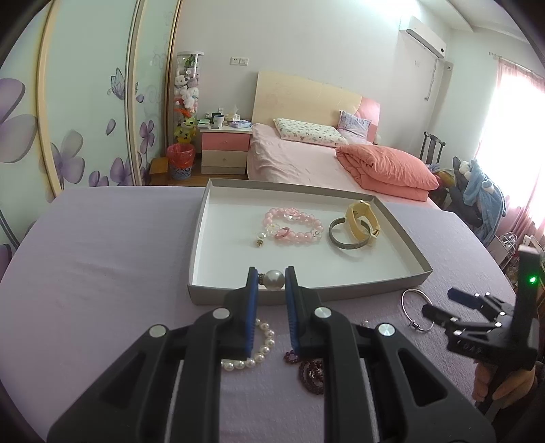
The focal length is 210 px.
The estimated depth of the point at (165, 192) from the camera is 33.6 centimetres.
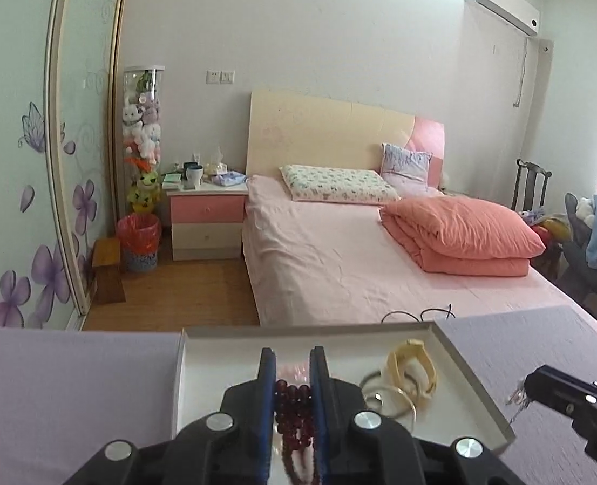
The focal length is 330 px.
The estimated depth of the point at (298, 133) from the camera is 208.5 centimetres.
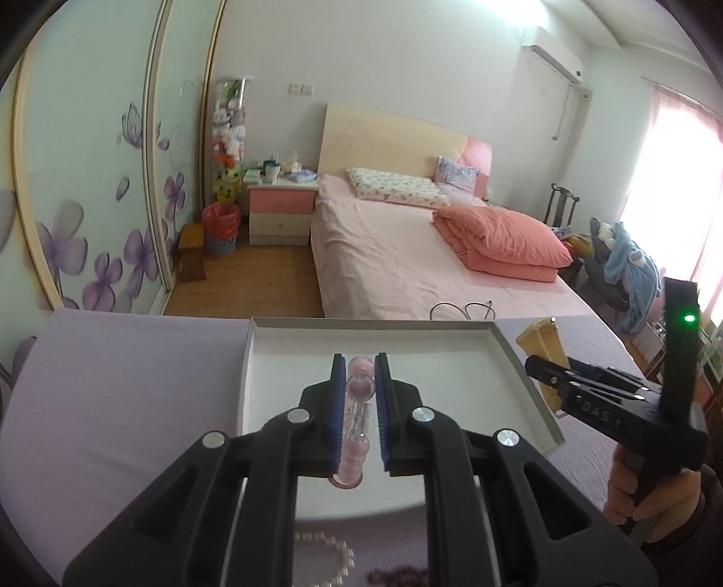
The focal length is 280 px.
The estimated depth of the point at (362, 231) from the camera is 130.5 centimetres.
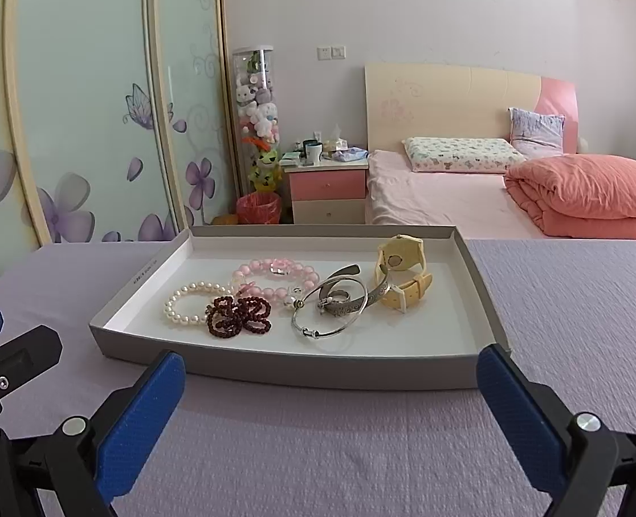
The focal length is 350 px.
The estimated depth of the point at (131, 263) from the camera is 42.4 centimetres.
